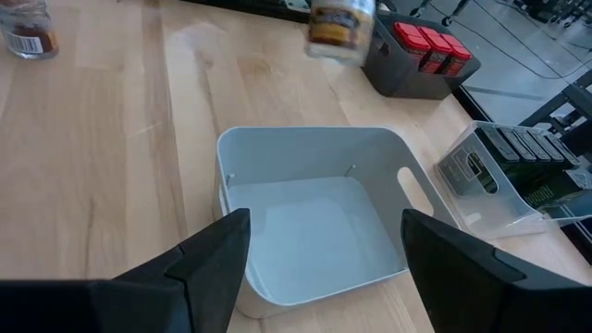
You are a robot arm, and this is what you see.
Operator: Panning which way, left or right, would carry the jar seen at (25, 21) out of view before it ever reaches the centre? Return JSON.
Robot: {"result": "right"}
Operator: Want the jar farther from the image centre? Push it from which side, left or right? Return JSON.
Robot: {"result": "right"}
